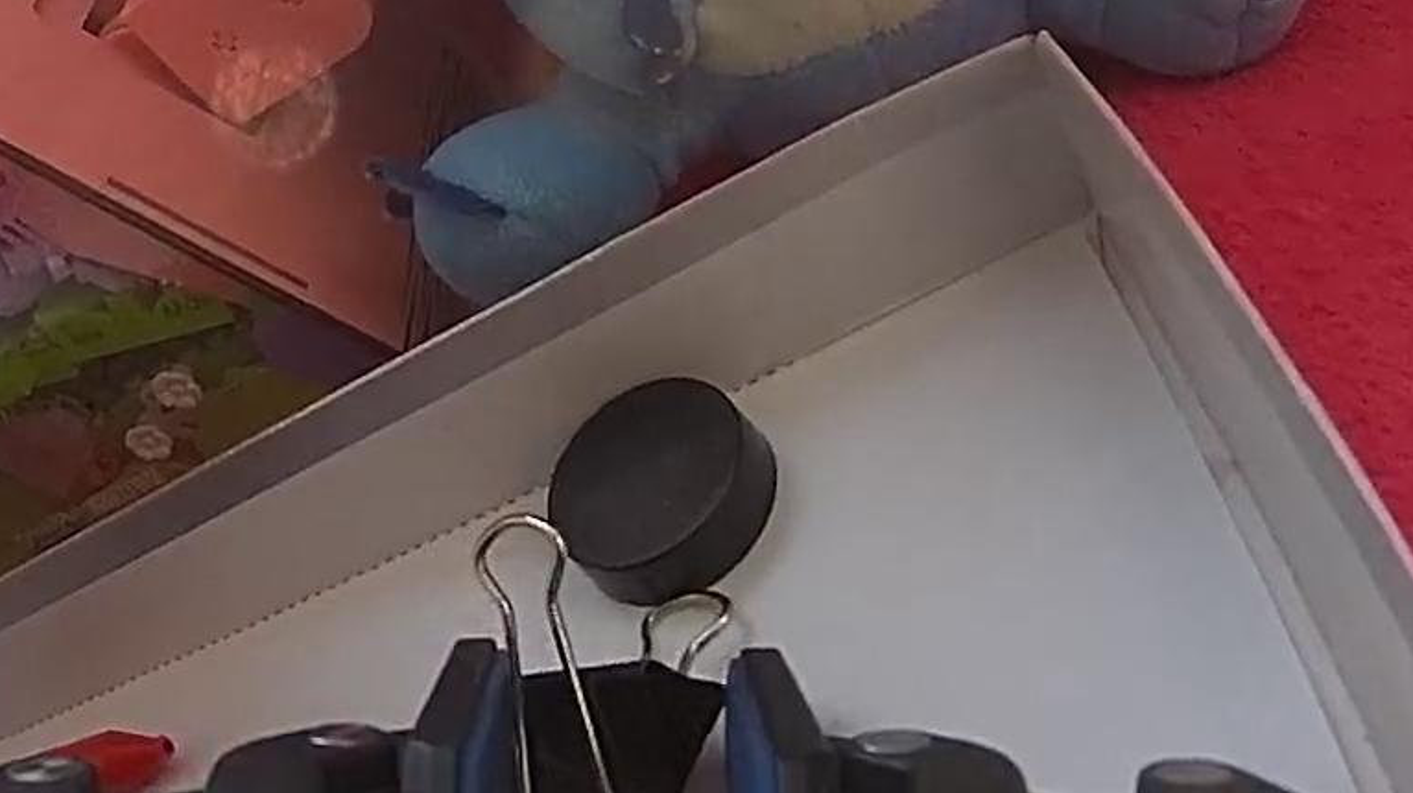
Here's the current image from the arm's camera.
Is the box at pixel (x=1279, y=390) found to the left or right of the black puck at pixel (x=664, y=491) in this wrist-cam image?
right

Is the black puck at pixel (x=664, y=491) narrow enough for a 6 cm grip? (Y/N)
Y

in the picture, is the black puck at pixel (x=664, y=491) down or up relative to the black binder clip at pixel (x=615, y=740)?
up

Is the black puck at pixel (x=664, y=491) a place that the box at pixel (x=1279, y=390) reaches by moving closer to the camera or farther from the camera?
farther

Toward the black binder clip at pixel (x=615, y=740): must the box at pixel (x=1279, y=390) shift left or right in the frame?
left

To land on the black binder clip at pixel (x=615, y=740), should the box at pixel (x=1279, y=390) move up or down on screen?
down

